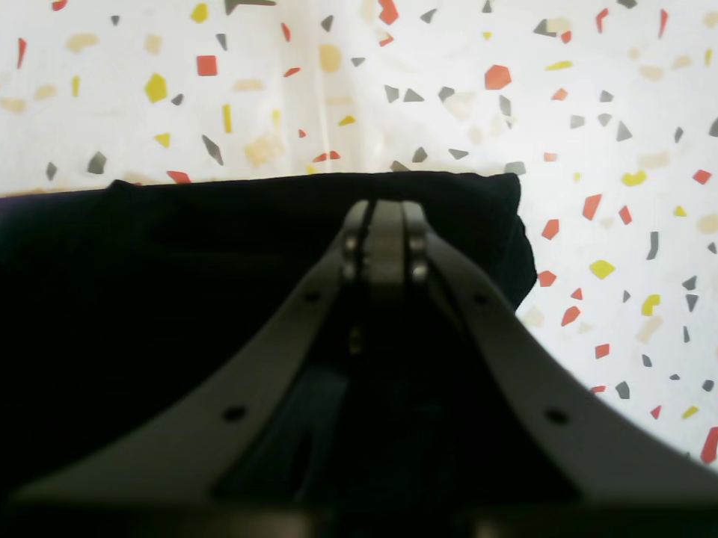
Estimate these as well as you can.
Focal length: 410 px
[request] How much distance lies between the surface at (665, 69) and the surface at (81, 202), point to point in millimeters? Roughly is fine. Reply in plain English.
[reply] Around 287 mm, point to point.
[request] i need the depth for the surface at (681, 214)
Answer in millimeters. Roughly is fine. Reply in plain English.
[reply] It's about 201 mm away.
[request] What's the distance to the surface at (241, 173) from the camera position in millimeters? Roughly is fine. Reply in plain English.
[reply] The surface at (241, 173) sits about 202 mm away.
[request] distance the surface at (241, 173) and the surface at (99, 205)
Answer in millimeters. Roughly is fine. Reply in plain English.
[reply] About 61 mm.
